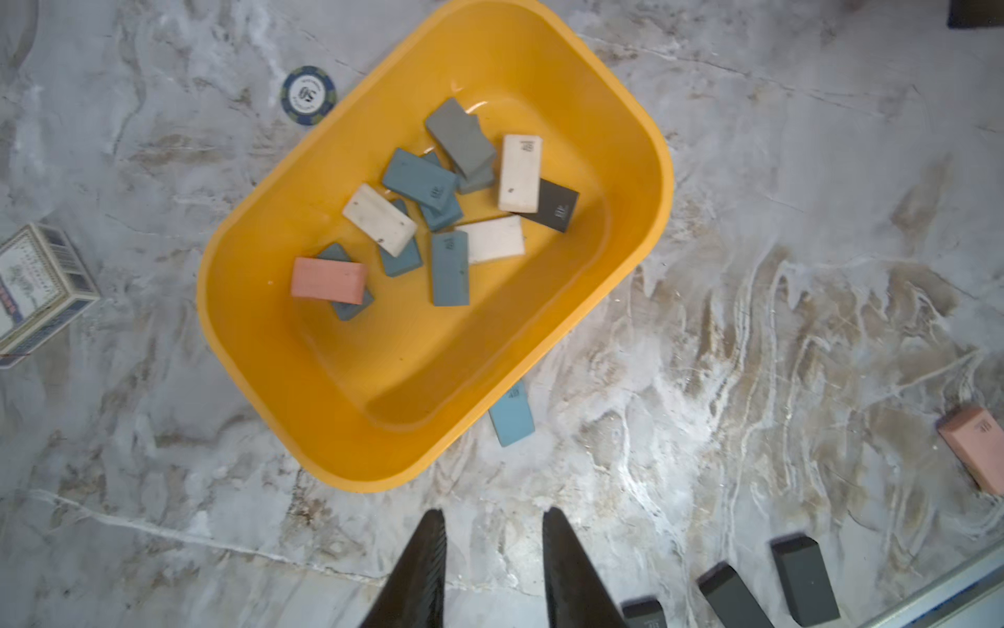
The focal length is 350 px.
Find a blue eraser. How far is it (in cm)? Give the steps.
Location: (510, 411)
Endpoints: (492, 421), (529, 407)
Size in the image = sqrt((529 - 492)^2 + (421 - 407)^2) = 40 px
True size: about 2.7 cm
Depth = focal length * true size / size in the image = 350 * 2.7 / 40 = 23.6 cm
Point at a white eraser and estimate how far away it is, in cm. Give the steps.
Location: (371, 212)
Endpoints: (351, 197), (408, 243)
Size in the image = sqrt((408 - 351)^2 + (243 - 197)^2) = 73 px
True size: about 4.7 cm
Depth = focal length * true size / size in the image = 350 * 4.7 / 73 = 22.5 cm
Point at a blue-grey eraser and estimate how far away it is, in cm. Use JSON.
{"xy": [451, 286], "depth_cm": 22.8}
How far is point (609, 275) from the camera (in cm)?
17.7
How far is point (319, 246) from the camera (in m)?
0.24
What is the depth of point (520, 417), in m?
0.24
